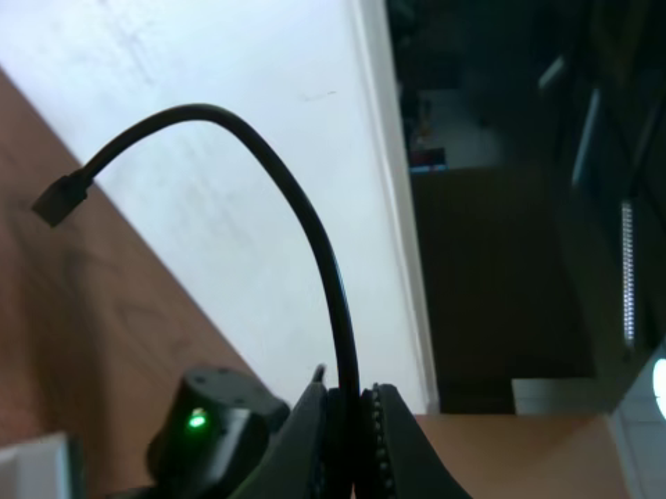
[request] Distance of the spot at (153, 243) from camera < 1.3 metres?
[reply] yes
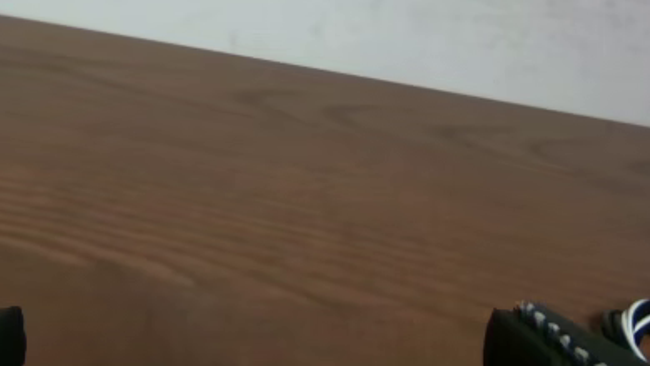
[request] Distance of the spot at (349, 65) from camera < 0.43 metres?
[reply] no
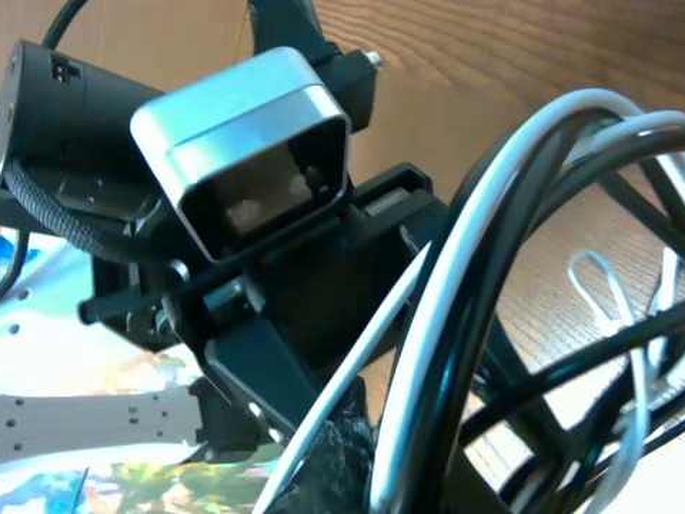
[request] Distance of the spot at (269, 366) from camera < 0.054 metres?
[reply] no
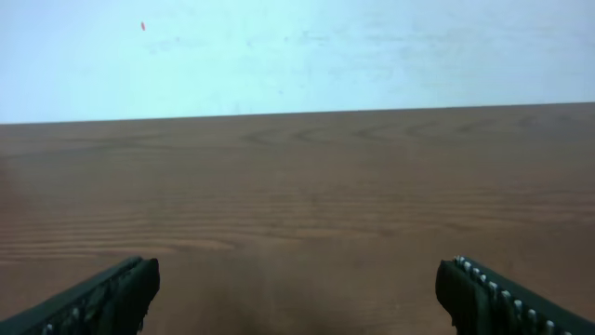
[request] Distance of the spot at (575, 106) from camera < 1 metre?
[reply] yes
